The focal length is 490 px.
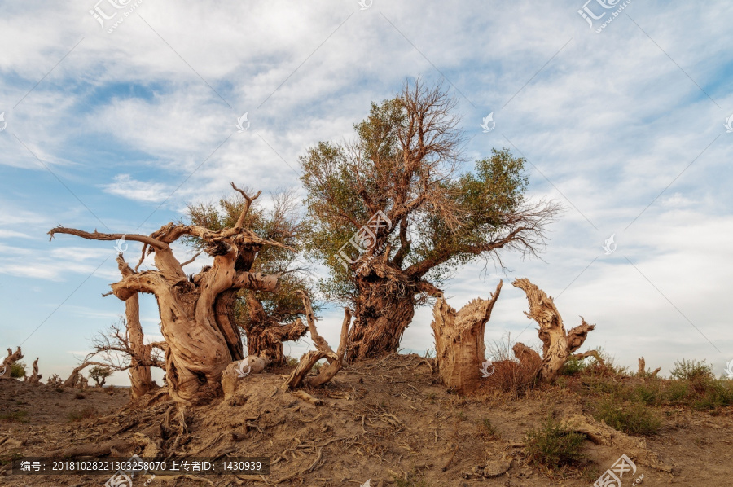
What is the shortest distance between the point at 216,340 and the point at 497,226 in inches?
416

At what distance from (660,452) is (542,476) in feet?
9.06

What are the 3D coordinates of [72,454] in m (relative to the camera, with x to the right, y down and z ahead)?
(-5.66, 4.07, 9.45)

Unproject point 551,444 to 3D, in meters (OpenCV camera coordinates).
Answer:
(3.31, 3.58, 8.77)

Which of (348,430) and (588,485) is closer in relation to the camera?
(588,485)

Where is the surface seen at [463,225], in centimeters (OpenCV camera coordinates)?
(316, -59, 1593)

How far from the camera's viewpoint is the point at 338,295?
18547mm

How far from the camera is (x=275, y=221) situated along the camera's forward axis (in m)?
18.8

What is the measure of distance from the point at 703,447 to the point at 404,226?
10.3 meters

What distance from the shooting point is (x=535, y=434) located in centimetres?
901

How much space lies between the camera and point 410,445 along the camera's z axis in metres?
9.60

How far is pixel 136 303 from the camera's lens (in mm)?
14805

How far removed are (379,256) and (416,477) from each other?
9220 mm

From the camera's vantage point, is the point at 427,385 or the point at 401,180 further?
the point at 401,180

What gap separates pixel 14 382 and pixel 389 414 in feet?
49.9

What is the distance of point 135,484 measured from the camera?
8.55 m

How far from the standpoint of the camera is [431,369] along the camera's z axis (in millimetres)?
13961

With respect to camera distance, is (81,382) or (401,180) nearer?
(401,180)

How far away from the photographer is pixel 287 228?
59.7 ft

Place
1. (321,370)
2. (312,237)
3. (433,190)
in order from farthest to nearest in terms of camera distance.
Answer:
(312,237) → (433,190) → (321,370)

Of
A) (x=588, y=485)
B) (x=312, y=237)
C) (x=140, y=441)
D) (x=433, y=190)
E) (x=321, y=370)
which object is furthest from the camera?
(x=312, y=237)

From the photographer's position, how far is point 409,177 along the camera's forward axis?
17.0 meters

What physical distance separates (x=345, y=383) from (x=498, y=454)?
174 inches
